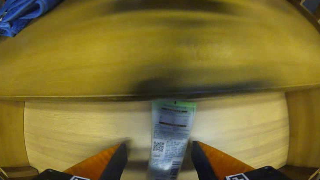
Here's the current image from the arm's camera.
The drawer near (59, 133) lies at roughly 143 mm from the camera.
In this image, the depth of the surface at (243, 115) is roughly 141 mm.
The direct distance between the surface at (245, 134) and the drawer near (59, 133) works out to 232 mm.
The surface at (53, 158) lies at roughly 145 mm from the camera.
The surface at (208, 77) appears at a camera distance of 126 mm.
